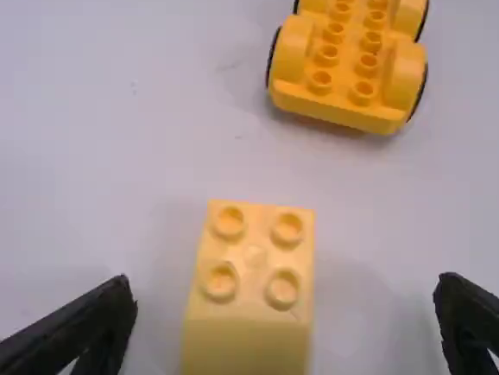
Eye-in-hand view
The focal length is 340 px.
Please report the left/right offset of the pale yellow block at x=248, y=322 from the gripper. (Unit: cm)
Left by 0.9 centimeters.
